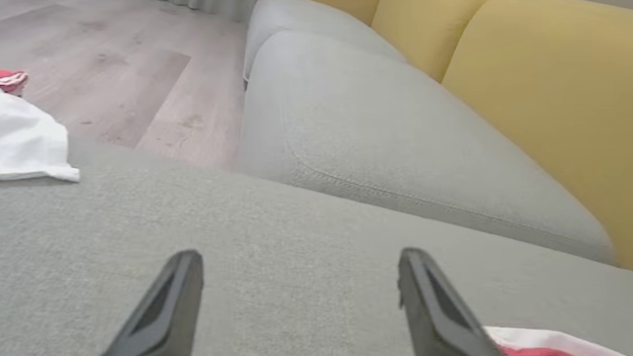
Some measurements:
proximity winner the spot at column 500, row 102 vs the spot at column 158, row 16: The spot at column 500, row 102
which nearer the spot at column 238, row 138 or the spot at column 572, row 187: The spot at column 572, row 187
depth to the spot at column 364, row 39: 1.83 meters
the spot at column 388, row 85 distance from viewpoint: 1.13 meters
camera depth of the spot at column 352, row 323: 0.29 meters
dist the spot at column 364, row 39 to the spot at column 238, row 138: 0.61 meters
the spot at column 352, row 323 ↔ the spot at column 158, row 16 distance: 2.99 meters
